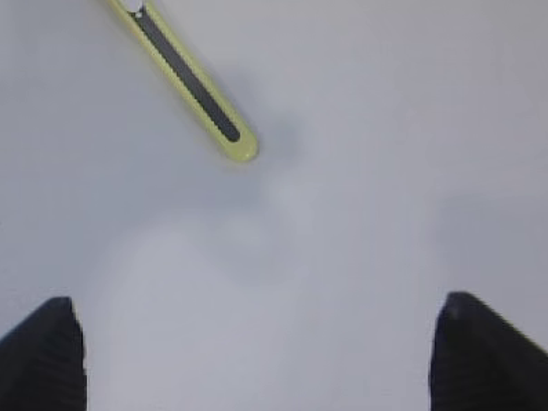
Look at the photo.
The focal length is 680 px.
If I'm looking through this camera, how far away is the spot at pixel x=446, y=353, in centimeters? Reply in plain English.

The spot at pixel x=446, y=353 appears at a camera distance of 11.3 cm.

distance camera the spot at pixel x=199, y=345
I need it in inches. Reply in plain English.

The depth of the spot at pixel x=199, y=345 is 11.7 in.

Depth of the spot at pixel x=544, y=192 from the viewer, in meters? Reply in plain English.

Measured from the camera, the spot at pixel x=544, y=192 is 0.335 m away.

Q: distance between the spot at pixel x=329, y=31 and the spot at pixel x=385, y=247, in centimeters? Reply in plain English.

The actual distance between the spot at pixel x=329, y=31 and the spot at pixel x=385, y=247 is close to 10.5 cm.

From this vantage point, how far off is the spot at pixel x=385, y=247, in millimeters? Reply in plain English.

Looking through the camera, the spot at pixel x=385, y=247 is about 316 mm away.

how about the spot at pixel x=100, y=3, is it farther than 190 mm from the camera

yes

